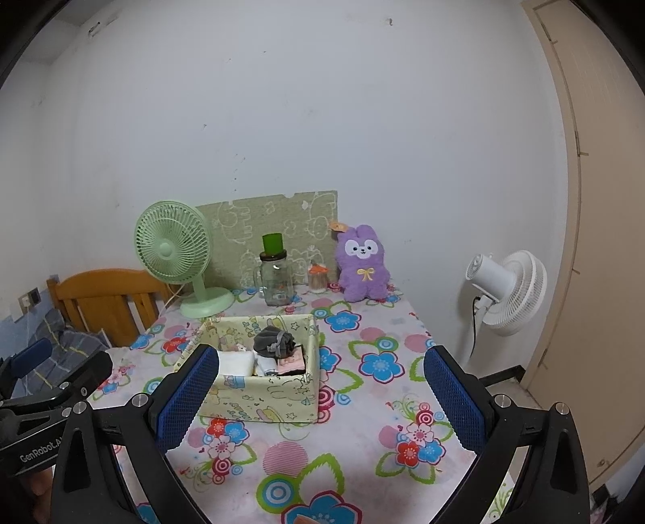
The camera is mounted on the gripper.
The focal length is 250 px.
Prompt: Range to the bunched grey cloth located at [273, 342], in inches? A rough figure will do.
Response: Its depth is about 14 in.

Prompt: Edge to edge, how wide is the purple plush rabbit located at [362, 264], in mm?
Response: It measures about 122 mm.

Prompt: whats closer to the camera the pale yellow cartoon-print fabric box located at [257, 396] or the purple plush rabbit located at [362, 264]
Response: It looks like the pale yellow cartoon-print fabric box is nearer.

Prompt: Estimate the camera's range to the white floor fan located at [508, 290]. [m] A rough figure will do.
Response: Looks like 0.60 m.

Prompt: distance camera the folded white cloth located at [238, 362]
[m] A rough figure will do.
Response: The depth is 0.33 m.

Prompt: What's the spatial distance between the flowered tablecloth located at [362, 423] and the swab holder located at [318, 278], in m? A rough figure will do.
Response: approx 0.44 m

